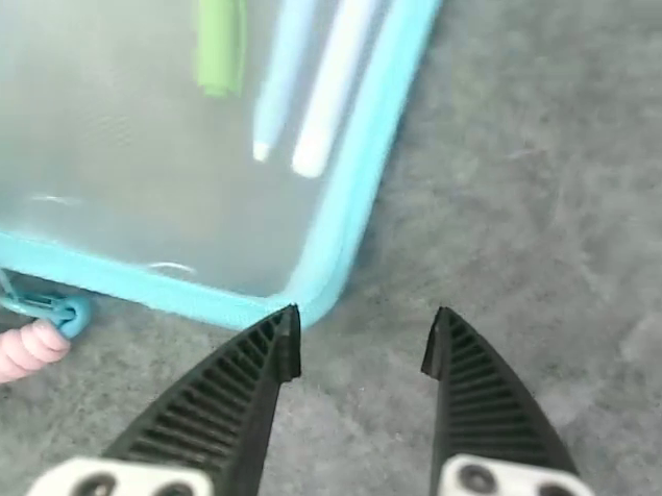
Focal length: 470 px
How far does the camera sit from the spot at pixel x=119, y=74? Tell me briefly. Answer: The spot at pixel x=119, y=74 sits 0.163 meters from the camera.
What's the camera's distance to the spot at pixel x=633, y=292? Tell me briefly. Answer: The spot at pixel x=633, y=292 sits 0.181 meters from the camera.
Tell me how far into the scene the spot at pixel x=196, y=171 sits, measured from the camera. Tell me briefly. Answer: The depth of the spot at pixel x=196, y=171 is 0.166 meters.
